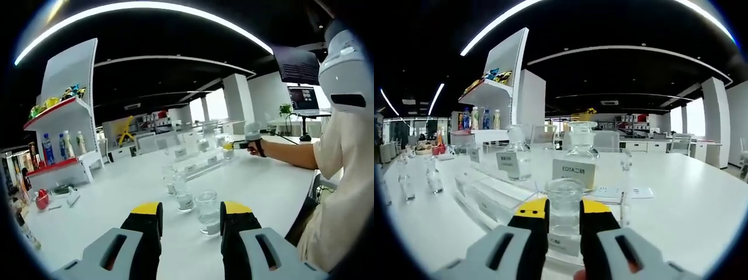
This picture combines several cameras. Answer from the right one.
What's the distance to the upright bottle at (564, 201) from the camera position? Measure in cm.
about 9.3 centimetres
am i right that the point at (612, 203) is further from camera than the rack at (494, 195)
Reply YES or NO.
NO
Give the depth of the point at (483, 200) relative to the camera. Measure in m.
about 0.137 metres
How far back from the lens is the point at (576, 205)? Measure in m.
about 0.094 metres
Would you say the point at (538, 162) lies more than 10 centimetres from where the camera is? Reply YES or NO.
YES
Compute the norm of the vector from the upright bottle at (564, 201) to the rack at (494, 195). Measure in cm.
about 12.2 centimetres
